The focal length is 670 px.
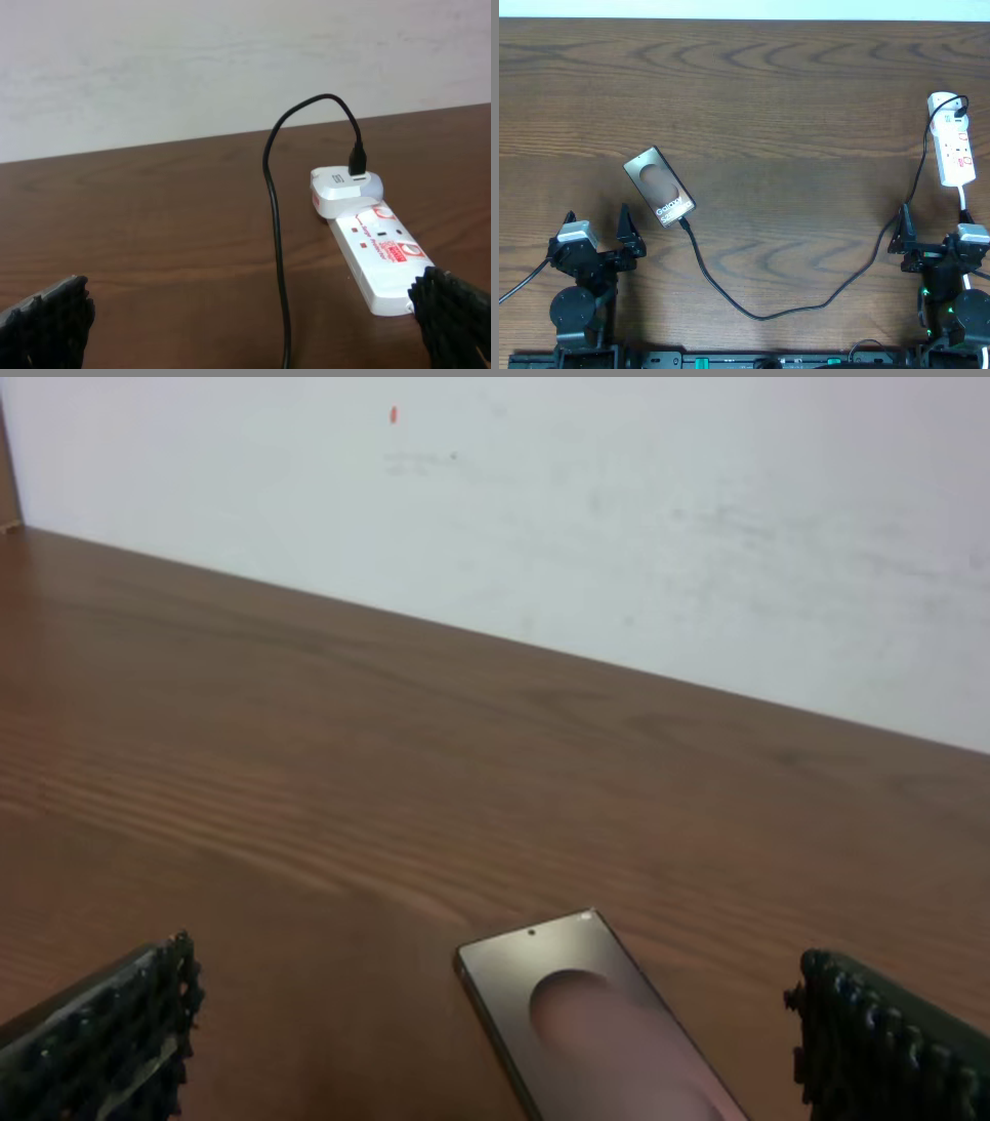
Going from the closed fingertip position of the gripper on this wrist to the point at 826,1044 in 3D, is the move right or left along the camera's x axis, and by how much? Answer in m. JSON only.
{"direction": "right", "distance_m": 0.042}

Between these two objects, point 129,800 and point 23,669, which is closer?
point 129,800

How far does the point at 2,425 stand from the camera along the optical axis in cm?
58.7

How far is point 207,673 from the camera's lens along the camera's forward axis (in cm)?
47.4

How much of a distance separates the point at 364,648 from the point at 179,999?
1.564 ft

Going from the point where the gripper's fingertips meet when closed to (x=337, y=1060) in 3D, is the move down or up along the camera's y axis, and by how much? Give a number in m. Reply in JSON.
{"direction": "down", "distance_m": 0.084}

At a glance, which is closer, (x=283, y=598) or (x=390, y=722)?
(x=390, y=722)

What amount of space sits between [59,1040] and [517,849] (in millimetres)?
312

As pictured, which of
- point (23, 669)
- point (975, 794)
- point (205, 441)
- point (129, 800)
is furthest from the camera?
point (205, 441)

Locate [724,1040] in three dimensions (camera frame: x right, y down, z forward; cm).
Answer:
(10.1, 12.9, 29.1)

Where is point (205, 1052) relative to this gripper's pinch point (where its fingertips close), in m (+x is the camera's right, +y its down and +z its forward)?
(-0.109, 0.079, 0.153)

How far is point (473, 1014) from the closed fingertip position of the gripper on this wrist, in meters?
0.204

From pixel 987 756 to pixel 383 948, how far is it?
0.581 metres

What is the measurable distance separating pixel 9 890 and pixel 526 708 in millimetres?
335

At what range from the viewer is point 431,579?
60.2 centimetres

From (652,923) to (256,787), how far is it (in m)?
0.229

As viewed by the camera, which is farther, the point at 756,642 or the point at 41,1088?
the point at 756,642

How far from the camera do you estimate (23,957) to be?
268 mm

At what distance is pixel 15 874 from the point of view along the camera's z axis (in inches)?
11.84

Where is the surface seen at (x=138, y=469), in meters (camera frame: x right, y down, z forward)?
(-0.312, -0.245, 0.592)

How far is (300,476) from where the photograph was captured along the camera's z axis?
575mm

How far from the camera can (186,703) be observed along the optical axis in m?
0.437

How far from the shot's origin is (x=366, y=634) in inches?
22.54

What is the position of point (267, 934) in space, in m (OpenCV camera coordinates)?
(-0.101, 0.082, 0.298)

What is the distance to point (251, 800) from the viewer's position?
371 mm

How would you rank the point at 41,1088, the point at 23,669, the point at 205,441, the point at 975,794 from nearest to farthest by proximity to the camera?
the point at 41,1088, the point at 23,669, the point at 975,794, the point at 205,441

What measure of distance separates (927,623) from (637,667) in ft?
0.809
